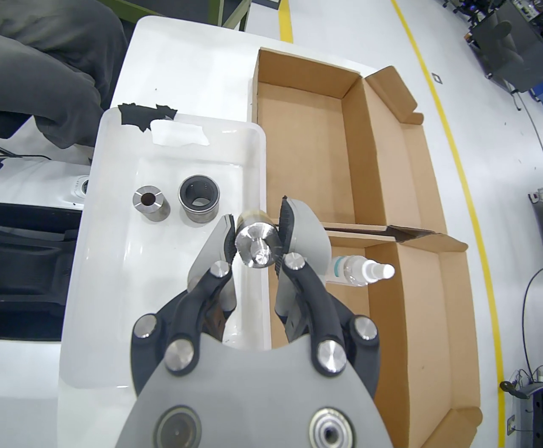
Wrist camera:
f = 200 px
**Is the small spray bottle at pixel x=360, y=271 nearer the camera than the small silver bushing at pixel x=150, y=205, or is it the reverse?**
small spray bottle

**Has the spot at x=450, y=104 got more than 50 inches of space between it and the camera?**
Yep.

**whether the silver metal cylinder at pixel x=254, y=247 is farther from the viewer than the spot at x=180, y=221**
Nope.

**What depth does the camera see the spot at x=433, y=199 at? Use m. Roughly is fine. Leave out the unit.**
0.46

